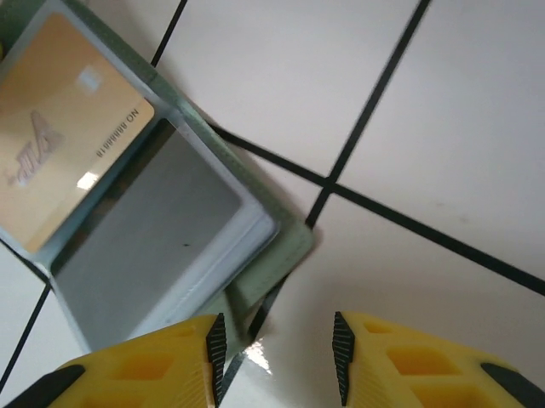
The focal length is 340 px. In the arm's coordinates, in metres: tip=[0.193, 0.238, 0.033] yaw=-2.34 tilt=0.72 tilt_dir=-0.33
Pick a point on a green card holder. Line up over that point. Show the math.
Green card holder: pixel (292, 244)
Going straight down, the gripper lands at: (304, 318)
Error right in the image ~ -0.002 m
Error up in the image ~ 0.025 m
Image right, in the arm's axes = (cos(yaw), sin(yaw)) = (cos(-2.34), sin(-2.34)) = (-0.696, -0.718)
Image up, in the arm's axes = (-sin(yaw), cos(yaw)) = (0.718, -0.696)
Move = error right * image right + error up * image up = -0.002 * (-0.696, -0.718) + 0.025 * (0.718, -0.696) = (0.019, -0.016) m
Target = tip + move = (0.193, 0.238) + (0.019, -0.016) = (0.212, 0.222) m
Length of the move = sqrt(0.019**2 + (-0.016)**2) = 0.025 m
Lined up already (within 0.02 m)? 0.025 >= 0.02, so no
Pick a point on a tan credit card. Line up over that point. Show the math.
Tan credit card: pixel (72, 114)
Going straight down, the gripper lands at: (304, 318)
Error right in the image ~ -0.084 m
Error up in the image ~ 0.078 m
Image right, in the arm's axes = (cos(yaw), sin(yaw)) = (cos(-2.34), sin(-2.34)) = (-0.696, -0.718)
Image up, in the arm's axes = (-sin(yaw), cos(yaw)) = (0.718, -0.696)
Move = error right * image right + error up * image up = -0.084 * (-0.696, -0.718) + 0.078 * (0.718, -0.696) = (0.114, 0.006) m
Target = tip + move = (0.193, 0.238) + (0.114, 0.006) = (0.307, 0.244) m
Length of the move = sqrt(0.114**2 + 0.006**2) = 0.114 m
Lined up already (within 0.02 m)? 0.114 >= 0.02, so no
